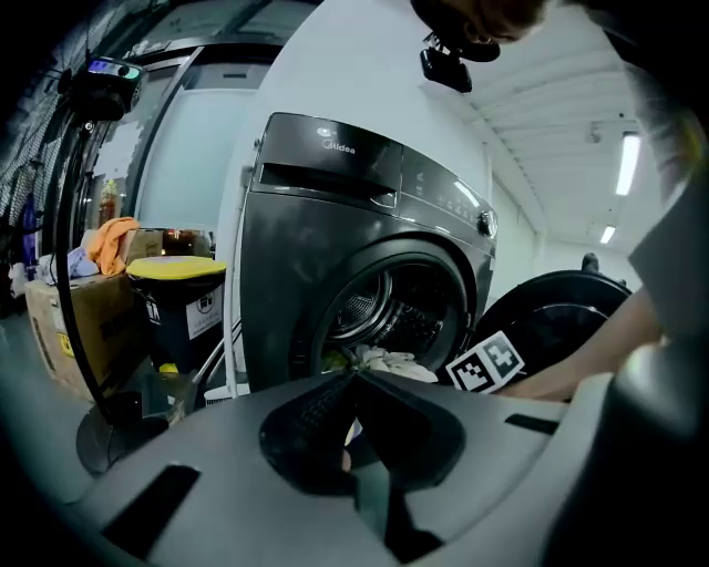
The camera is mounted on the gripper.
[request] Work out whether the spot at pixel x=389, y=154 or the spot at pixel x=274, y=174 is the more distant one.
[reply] The spot at pixel x=389, y=154, I'd say.
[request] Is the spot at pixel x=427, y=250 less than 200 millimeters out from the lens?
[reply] nope
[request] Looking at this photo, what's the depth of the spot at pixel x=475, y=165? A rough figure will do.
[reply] Maybe 1357 millimeters.
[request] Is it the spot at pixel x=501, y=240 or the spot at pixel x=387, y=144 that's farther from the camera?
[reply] The spot at pixel x=501, y=240 is deeper.
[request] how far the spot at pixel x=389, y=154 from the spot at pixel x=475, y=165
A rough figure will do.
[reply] The distance is about 2073 millimeters.
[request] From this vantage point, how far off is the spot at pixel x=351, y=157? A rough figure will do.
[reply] 199 millimeters or so.
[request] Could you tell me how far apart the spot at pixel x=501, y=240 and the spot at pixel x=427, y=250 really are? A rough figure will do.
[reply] 2836 millimeters
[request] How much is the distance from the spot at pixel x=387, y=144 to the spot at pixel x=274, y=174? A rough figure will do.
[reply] Around 174 millimeters, point to point.
